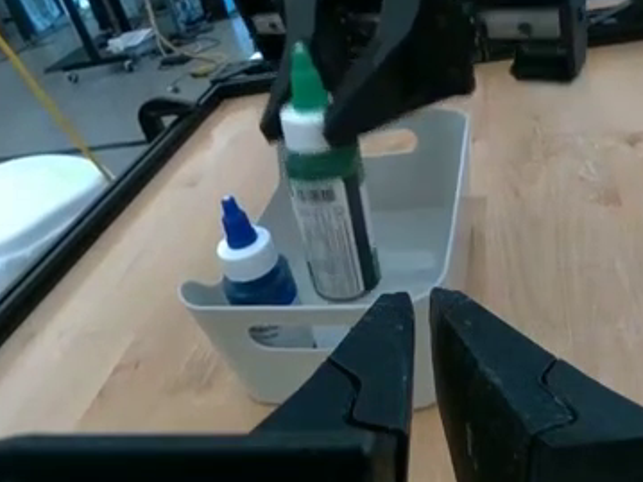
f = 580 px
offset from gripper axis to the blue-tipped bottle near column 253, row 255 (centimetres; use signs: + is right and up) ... -6.2, -6.3
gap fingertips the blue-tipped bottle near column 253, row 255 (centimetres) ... 18.0
